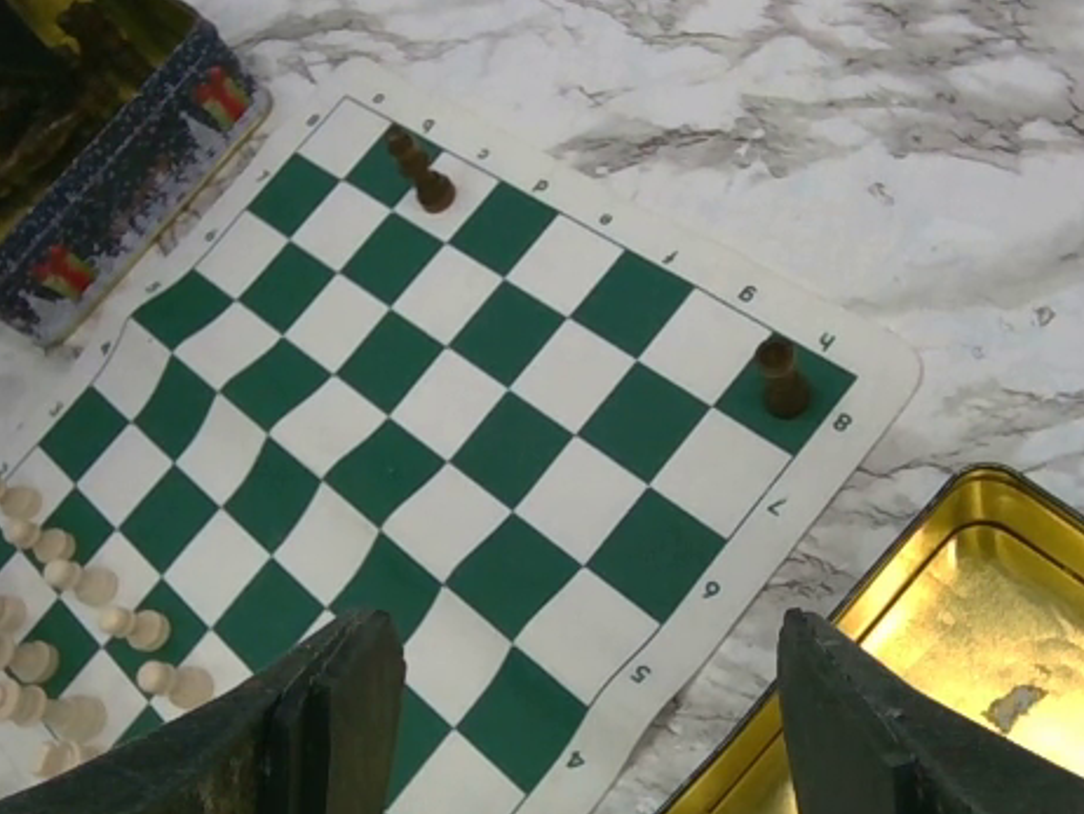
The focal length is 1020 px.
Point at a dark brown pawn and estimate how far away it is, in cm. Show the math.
Pixel: (430, 186)
Edge pixels: (387, 135), (447, 208)
Size in pixels = √((447 - 387)² + (208 - 135)²) = 94 px
True size ≈ 4.0 cm
Distance = focal length · true size / size in pixels = 1020 · 4.0 / 94 = 43.4 cm
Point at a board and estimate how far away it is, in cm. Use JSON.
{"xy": [404, 414], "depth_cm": 41.1}
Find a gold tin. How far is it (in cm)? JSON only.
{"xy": [1012, 608], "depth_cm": 31.3}
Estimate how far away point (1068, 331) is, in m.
0.343
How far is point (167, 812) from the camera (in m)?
0.077
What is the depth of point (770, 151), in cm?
40.7
